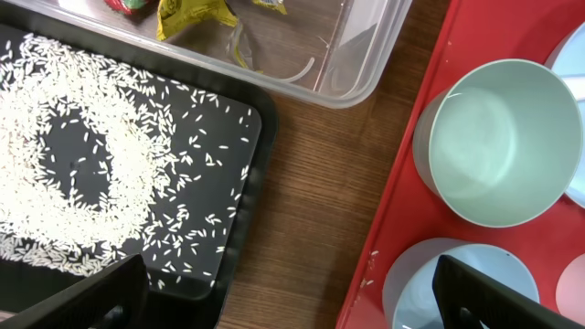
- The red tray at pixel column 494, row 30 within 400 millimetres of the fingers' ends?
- Yep
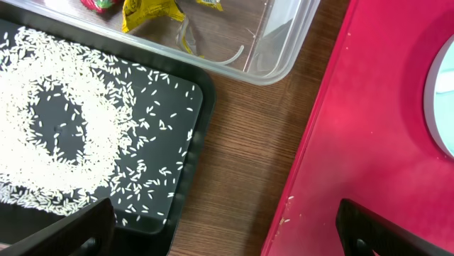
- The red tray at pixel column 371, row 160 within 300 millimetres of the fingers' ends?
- Yep
